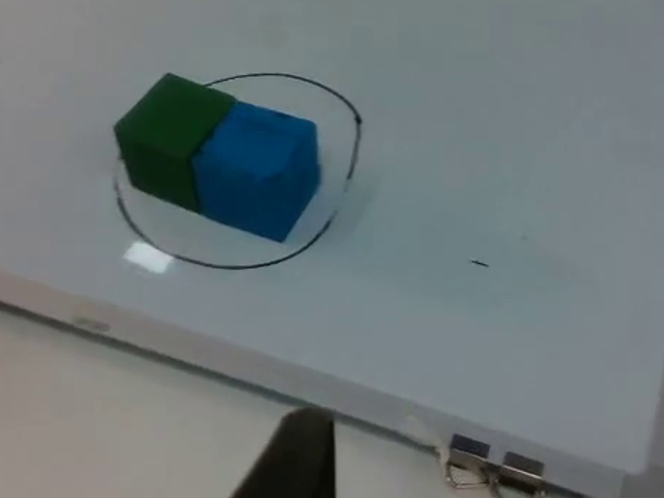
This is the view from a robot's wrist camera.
[request] Which is nearer to the camera, would you say: the surface at (326, 386) or the surface at (279, 469)?
[reply] surface at (279, 469)
[request] Give an estimate of the distance between the surface at (452, 331) and the surface at (406, 312). In m, please. Leave out the unit.
[reply] 0.026
[request] Please compute the straight-line distance between the surface at (326, 386) and the surface at (267, 163). In m, please. Leave out the unit.
[reply] 0.118
[request] Tell me how far into the scene the surface at (267, 163) sits, measured from the camera. In m, please. Leave out the unit.
[reply] 0.454
[request] depth from camera for the surface at (374, 61)
In m, please. Leave out the unit.
[reply] 0.578
[request] How far back from the lens is the surface at (406, 312), in m? Leave out the unit.
[reply] 0.451
[request] Find the distance between the surface at (619, 342) and the camera. In m, please. Leave out the unit.
[reply] 0.433
[request] what is distance of the surface at (452, 331) to the camera
In m, please. Leave out the unit.
[reply] 0.442
